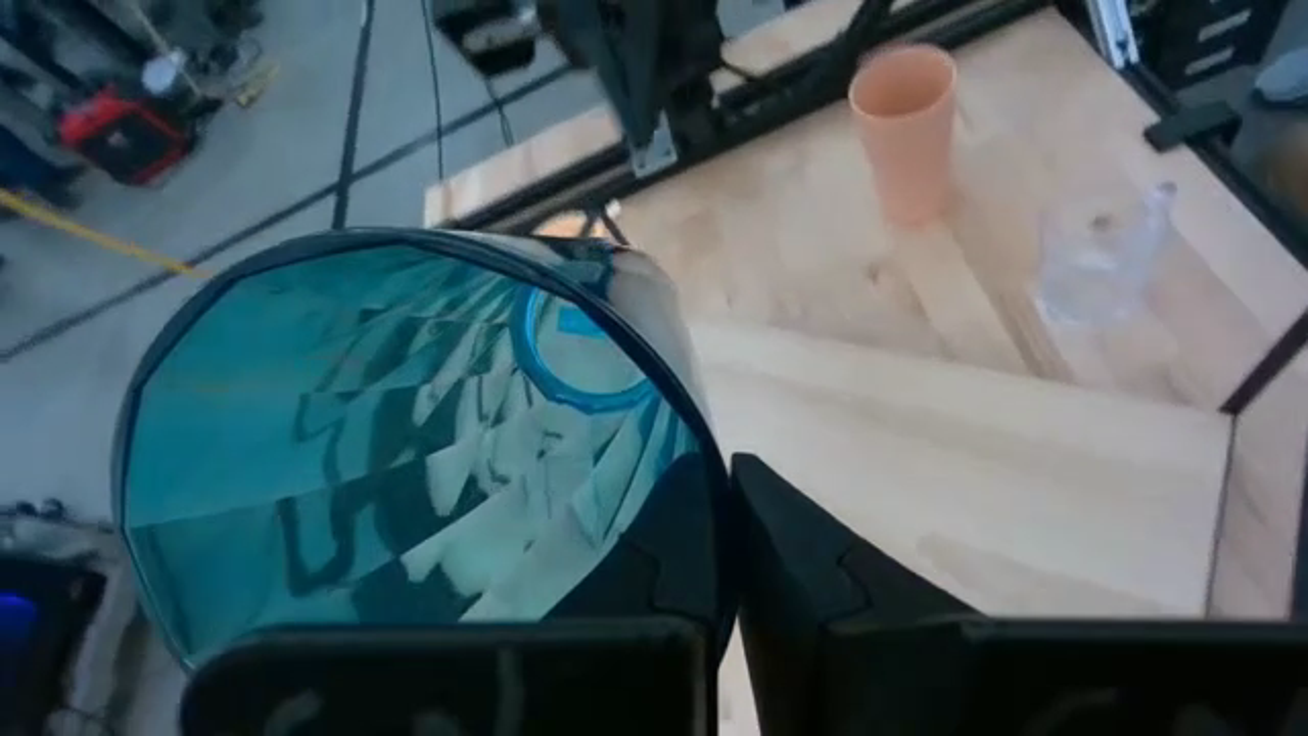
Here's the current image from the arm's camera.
[request] Before I do anything, I need to know how wide the orange cup is. Tell me briefly.
[reply] Somewhere near 6.8 cm.
[request] Please, the length of the orange cup? Tell me briefly.
[reply] I'd say 14.2 cm.
